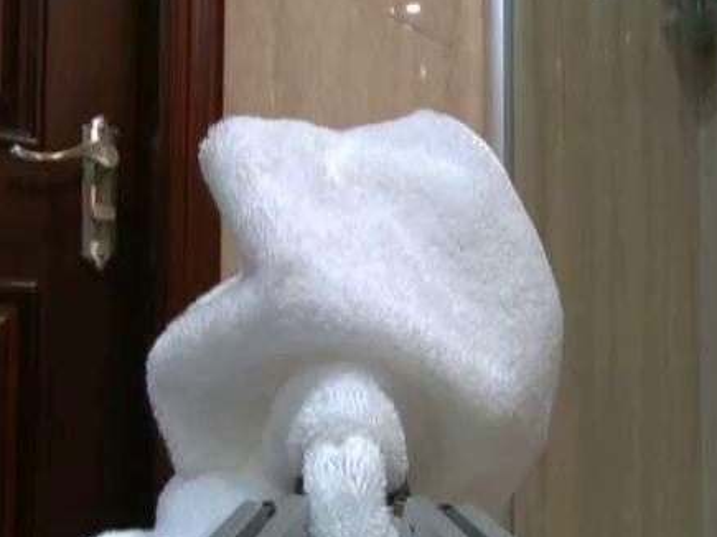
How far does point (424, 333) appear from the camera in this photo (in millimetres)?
201

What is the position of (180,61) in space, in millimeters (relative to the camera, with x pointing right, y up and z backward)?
(-222, 193, -671)

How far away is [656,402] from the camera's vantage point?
4.225ft

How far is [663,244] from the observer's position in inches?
52.73

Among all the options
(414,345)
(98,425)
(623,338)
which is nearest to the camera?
(414,345)

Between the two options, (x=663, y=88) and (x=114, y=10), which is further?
(x=663, y=88)

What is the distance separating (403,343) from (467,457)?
46 millimetres

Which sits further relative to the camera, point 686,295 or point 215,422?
point 686,295

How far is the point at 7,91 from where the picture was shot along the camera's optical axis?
0.646 m

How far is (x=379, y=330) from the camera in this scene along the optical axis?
0.197 m

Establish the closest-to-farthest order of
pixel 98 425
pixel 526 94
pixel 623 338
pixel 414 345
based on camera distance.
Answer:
pixel 414 345
pixel 98 425
pixel 526 94
pixel 623 338

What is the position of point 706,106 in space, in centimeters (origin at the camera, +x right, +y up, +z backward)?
(90.6, 31.5, -149.2)

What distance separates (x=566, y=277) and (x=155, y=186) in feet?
2.561

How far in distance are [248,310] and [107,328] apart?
57.3 centimetres

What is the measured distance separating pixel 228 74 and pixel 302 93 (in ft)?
0.367

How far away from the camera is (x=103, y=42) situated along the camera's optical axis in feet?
2.338

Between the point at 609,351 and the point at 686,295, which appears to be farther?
the point at 686,295

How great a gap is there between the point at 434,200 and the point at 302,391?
0.268 feet

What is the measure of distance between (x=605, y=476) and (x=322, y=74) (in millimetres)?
863

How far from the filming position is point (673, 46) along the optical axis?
1.414 metres

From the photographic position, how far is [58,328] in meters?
0.659

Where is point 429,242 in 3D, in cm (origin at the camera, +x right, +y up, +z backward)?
(2.8, 0.8, -22.1)

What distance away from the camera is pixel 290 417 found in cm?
19.8
